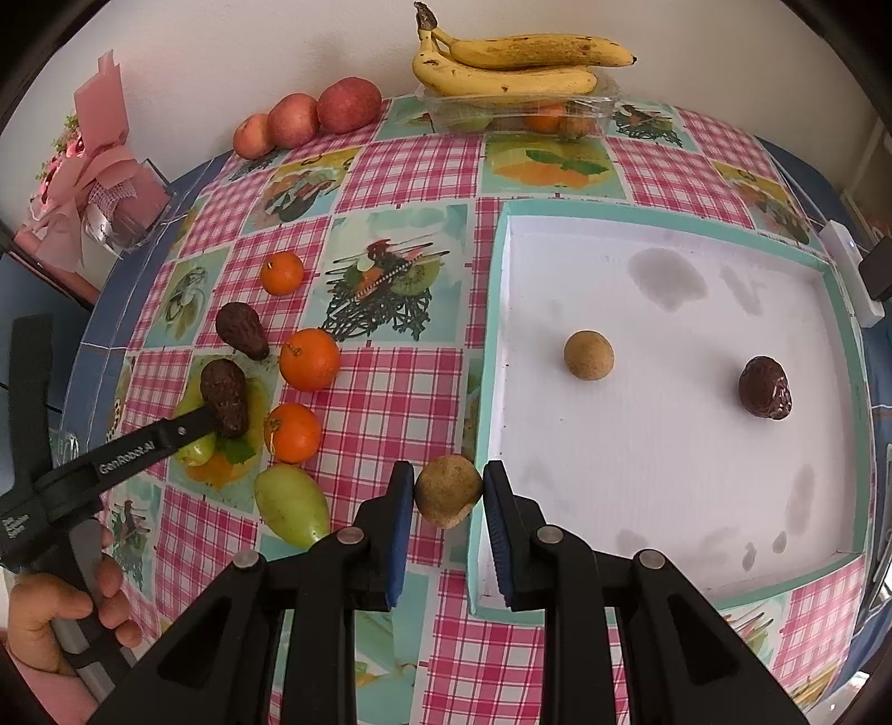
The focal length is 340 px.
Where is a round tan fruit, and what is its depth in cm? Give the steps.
Pixel: (588, 356)
Opposite edges: (588, 330), (588, 381)
Size in the image = 381 - 330 = 51 px
Real size ≈ 2.6 cm
Distance = focal length × real size / size in the image = 340 × 2.6 / 51 = 17.3 cm
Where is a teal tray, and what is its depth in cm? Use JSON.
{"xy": [491, 335], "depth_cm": 16.9}
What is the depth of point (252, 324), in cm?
22.1
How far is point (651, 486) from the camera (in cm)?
15.3
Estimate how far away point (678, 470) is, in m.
0.152
